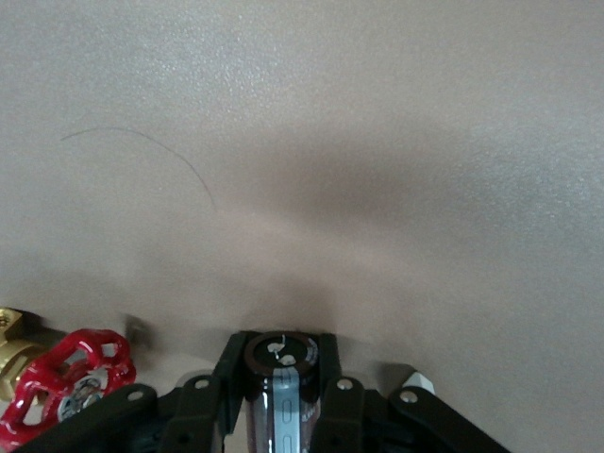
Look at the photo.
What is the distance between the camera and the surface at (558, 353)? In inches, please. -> roughly 5.9 inches
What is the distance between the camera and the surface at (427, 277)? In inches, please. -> roughly 5.7 inches
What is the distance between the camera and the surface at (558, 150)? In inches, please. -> roughly 5.0 inches
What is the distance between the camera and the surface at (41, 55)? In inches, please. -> roughly 5.2 inches
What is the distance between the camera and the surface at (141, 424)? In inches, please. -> roughly 4.1 inches
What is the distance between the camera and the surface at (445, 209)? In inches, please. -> roughly 5.4 inches
